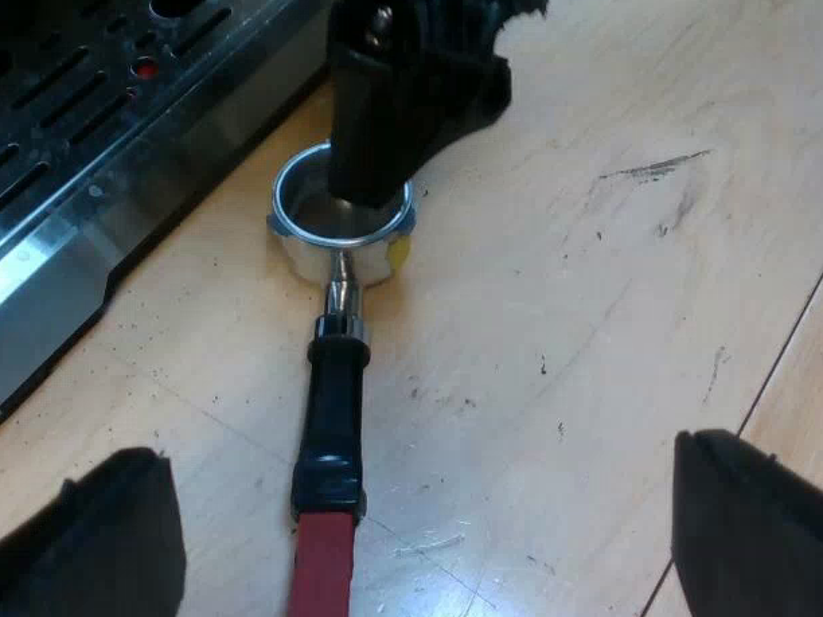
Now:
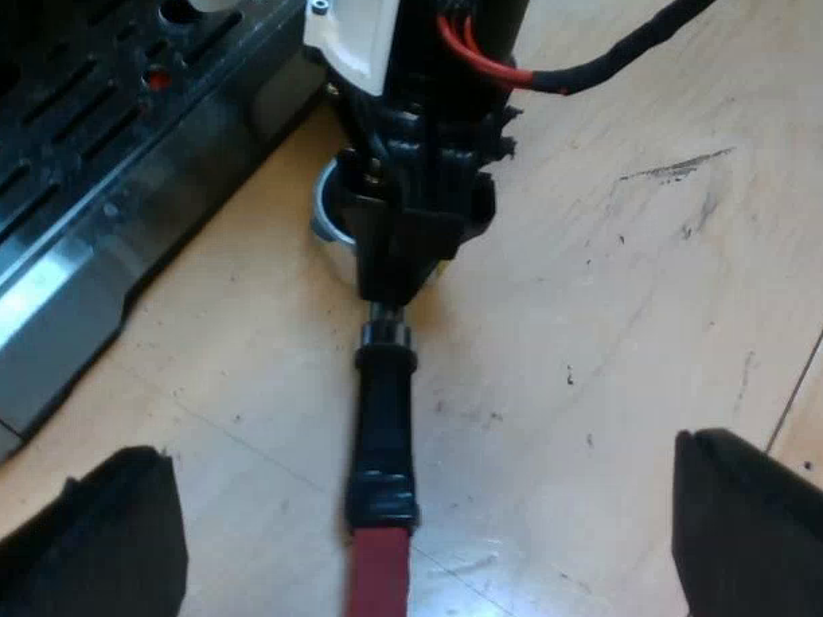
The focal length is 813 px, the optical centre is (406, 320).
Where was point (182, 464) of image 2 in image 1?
[161, 444]
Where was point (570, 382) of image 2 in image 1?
[544, 372]
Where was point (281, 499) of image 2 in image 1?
[255, 478]
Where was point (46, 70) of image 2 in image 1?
[38, 58]
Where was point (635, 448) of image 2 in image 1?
[605, 436]
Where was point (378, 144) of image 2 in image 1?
moved
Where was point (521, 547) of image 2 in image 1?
[489, 529]
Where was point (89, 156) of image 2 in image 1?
[76, 140]
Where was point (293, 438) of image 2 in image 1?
[269, 420]
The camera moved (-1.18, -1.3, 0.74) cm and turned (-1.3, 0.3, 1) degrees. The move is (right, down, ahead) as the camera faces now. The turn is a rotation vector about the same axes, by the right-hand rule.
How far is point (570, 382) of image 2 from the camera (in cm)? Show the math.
In image 1: (544, 372)
Lens distortion: small
Without the rotation = (544, 372) rotated by (1.3, -0.3, -1) degrees = (540, 351)
Parallax in y = 351 − 382 = -31 px
Pixels from centre = 351 − 320 = 31 px
Depth = (focal length × move down − pixels from centre × move ahead) ÷ parallax = (813 × (-1.3) − 31 × 0.74) ÷ (-31) = (-1056.9 − 22.94) ÷ (-31) = -1079.84 ÷ (-31) = 34.8 cm
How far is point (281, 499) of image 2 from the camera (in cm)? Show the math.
In image 1: (255, 478)
Lens distortion: small
Without the rotation = (255, 478) rotated by (1.3, -0.3, -1) degrees = (254, 462)
Parallax in y = 462 − 499 = -37 px
Pixels from centre = 462 − 320 = 142 px
Depth = (focal length × move down − pixels from centre × move ahead) ÷ parallax = (813 × (-1.3) − 142 × 0.74) ÷ (-37) = (-1056.9 − 105.08) ÷ (-37) = -1161.98 ÷ (-37) = 31.4 cm
